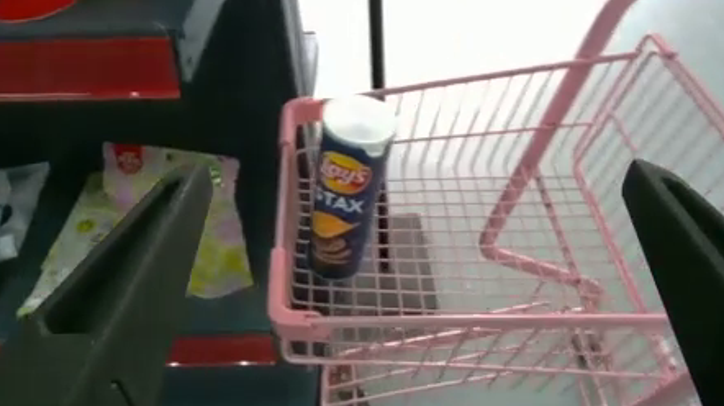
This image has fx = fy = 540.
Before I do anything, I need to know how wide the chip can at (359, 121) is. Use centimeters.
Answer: 5.9 cm
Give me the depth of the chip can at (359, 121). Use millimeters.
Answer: 473 mm
